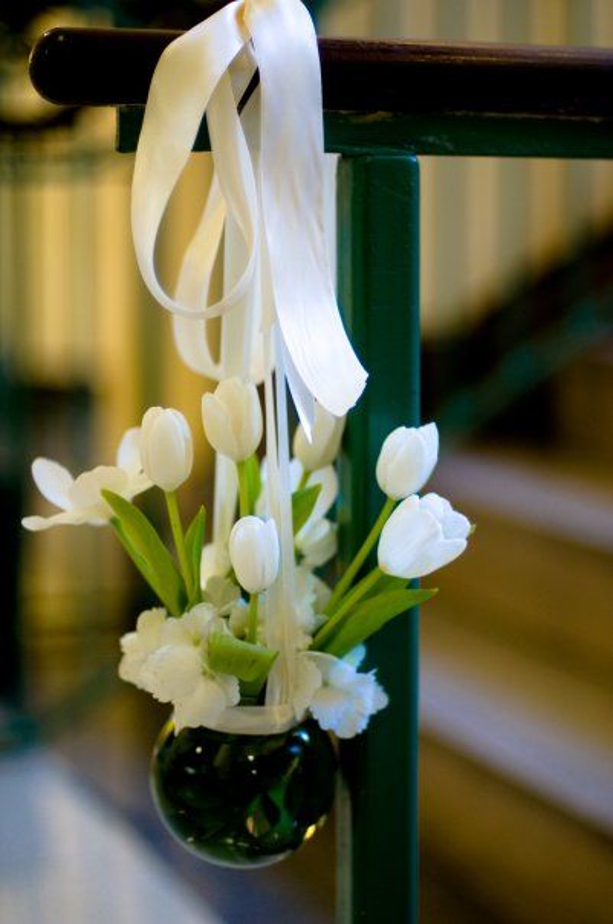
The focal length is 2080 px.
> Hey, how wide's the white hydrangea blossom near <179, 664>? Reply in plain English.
The width across the white hydrangea blossom near <179, 664> works out to 0.069 meters.
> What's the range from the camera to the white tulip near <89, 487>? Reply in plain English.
As far as I can tell, the white tulip near <89, 487> is 1.175 meters from the camera.
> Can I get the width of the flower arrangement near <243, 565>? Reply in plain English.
The width of the flower arrangement near <243, 565> is 0.225 meters.
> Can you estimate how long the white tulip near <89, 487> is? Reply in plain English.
The physical length of the white tulip near <89, 487> comes to roughly 0.075 meters.
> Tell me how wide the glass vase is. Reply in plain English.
The width of the glass vase is 0.101 meters.
